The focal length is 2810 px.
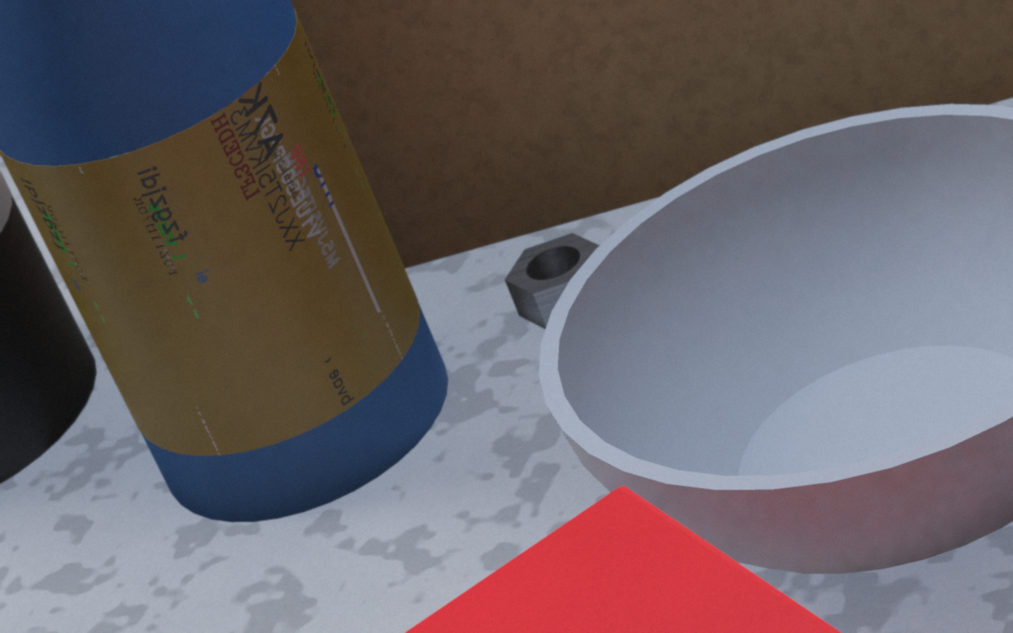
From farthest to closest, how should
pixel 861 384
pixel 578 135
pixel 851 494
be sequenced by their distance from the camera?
pixel 578 135
pixel 861 384
pixel 851 494

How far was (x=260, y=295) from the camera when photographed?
458 millimetres

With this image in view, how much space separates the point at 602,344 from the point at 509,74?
0.087m

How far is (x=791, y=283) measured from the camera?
1.508 feet

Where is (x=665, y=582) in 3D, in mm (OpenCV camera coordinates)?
(19, 32, 335)

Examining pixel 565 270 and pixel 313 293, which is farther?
pixel 565 270

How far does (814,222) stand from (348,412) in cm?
8.4

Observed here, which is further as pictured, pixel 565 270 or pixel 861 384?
pixel 565 270

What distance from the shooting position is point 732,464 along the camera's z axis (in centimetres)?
44.2

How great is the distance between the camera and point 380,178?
0.525 meters

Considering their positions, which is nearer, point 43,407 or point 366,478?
point 366,478

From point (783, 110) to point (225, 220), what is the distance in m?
0.118

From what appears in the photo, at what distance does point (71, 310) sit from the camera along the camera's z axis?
566mm

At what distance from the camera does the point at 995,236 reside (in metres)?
0.448

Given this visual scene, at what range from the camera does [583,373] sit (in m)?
0.435

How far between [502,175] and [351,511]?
0.081m

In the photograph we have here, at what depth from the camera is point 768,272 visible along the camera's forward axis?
1.507ft

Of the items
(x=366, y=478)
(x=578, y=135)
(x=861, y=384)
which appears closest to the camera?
(x=861, y=384)

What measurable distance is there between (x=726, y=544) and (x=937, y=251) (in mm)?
81

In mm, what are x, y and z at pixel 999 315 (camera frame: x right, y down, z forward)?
(78, 0, 446)

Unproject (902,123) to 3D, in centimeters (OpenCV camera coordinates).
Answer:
(6.4, -3.1, 45.0)

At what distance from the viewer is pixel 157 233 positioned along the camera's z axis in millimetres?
449

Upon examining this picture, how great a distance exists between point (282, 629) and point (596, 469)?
0.244ft
